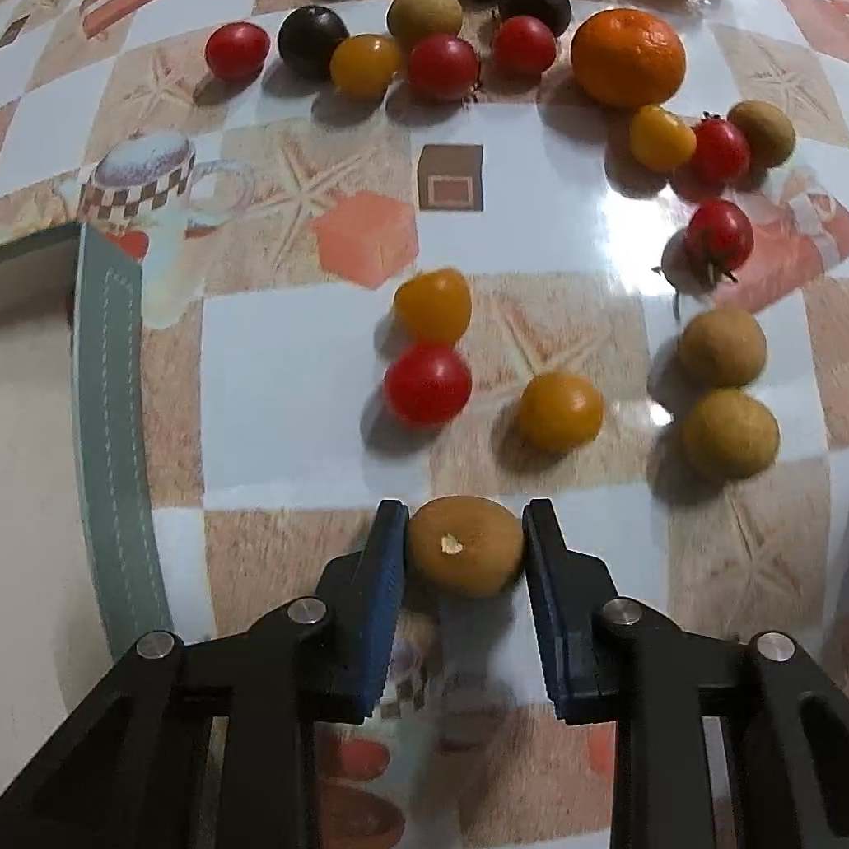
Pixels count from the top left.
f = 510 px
1. Which side edge of the image is the red tomato at (426,384) not nearer to than the large orange at (627,57), right or left?
Right
2. If the photo were cut vertically halfway between the round brown fruit at (463,543) and the large orange at (627,57), would the round brown fruit at (463,543) be on the right or left piece?
Left
3. Taking image rows numbered from the top, is the row of the large orange at (627,57) minus the row of the red tomato at (426,384) negative or positive?
Negative
